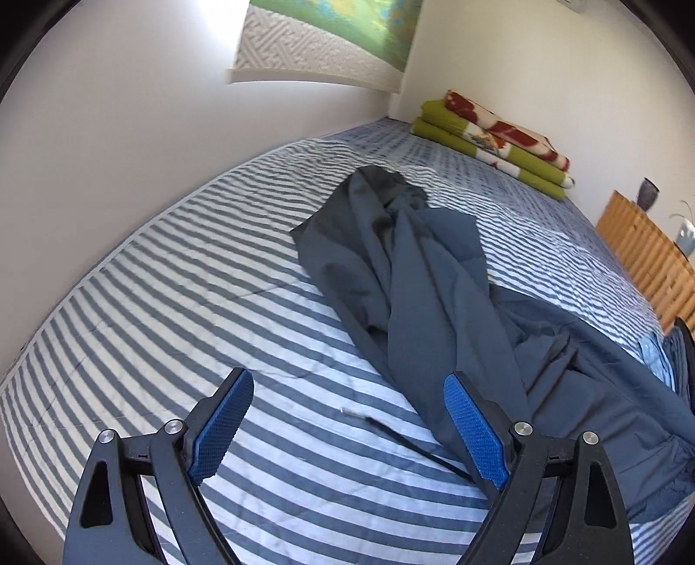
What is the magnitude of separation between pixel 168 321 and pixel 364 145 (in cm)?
82.2

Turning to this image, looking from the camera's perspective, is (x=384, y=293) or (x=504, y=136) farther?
(x=504, y=136)

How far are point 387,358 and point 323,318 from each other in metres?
0.077

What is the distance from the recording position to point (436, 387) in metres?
0.200

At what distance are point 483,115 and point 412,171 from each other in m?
0.823

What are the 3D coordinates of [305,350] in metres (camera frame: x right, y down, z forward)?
(-0.036, 0.047, 0.238)

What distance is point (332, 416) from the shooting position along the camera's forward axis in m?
0.197

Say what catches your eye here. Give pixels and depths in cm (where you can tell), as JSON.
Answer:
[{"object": "dark grey pants", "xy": [416, 278]}, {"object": "striped bedspread", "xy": [182, 312], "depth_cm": 25.0}]

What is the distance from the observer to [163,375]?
20.1 cm

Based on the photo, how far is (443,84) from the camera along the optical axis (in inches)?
46.07

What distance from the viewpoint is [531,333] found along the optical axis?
0.859 feet

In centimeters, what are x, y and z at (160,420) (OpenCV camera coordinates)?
(-15.9, 10.5, 17.3)

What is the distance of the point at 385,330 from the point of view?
9.60 inches

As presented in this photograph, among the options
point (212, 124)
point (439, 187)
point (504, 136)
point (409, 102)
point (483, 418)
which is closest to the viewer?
point (483, 418)

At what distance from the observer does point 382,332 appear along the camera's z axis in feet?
0.812

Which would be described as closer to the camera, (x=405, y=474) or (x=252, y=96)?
(x=405, y=474)

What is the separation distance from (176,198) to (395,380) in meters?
0.476

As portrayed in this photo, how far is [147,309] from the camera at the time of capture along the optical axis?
244mm
